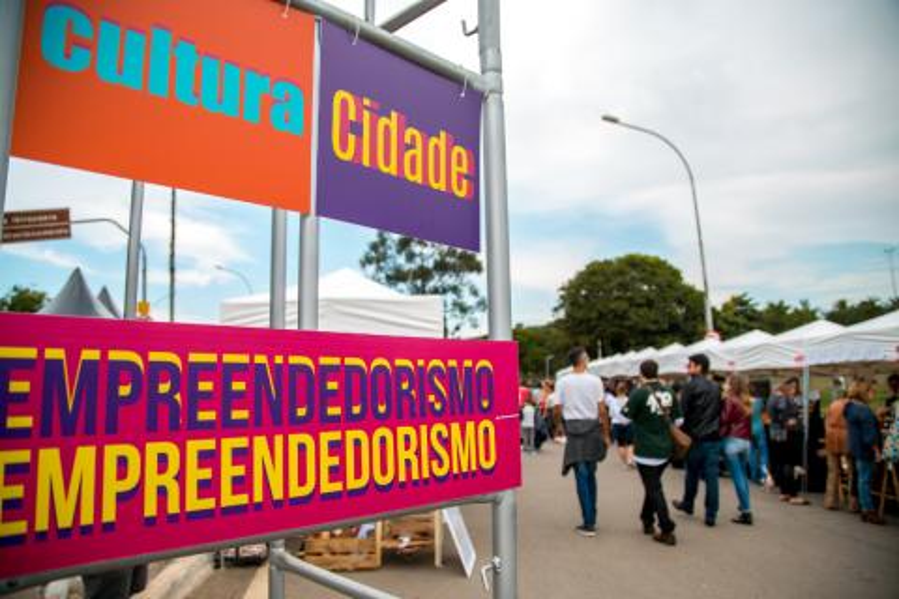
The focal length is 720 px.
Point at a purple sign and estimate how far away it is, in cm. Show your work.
Pixel: (396, 145)
Edges: (323, 25), (471, 249)
Size in pixels = sqrt((471 - 323)^2 + (249 - 25)^2) = 268 px
True size: about 115.6 cm
Depth = focal length * true size / size in pixels = 720 * 115.6 / 268 = 310.6 cm
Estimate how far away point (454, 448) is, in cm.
298.9
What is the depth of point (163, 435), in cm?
253.9
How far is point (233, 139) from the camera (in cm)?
281.1
